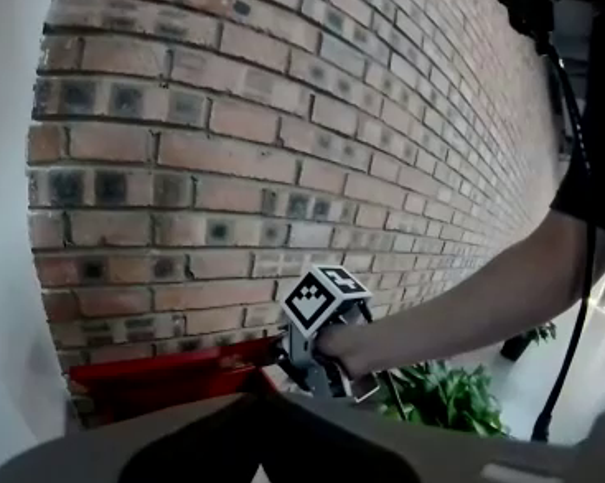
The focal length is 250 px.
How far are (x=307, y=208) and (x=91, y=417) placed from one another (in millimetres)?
634

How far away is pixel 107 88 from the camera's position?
0.243 metres

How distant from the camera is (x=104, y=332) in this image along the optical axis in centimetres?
31.6

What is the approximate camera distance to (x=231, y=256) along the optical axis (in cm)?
42.6

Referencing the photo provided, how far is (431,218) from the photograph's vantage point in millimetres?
812

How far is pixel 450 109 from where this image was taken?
711 mm

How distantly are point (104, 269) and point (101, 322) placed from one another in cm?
9.6

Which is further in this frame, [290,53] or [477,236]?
[477,236]

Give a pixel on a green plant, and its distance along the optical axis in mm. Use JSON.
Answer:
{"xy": [449, 398], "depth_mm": 634}

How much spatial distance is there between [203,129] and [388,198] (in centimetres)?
47.3

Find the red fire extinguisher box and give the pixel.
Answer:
(168, 375)

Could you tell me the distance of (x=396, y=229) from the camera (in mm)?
705

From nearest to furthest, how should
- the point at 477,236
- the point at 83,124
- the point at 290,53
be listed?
the point at 83,124 < the point at 290,53 < the point at 477,236

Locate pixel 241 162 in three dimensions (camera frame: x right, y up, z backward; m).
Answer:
(-0.095, 0.129, -0.388)

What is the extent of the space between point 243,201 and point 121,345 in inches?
13.13

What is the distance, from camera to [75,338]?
28.4 centimetres

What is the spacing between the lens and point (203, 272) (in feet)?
1.318

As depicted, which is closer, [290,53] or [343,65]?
[290,53]

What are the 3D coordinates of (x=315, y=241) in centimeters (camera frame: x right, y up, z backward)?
(2.8, 0.0, -53.5)
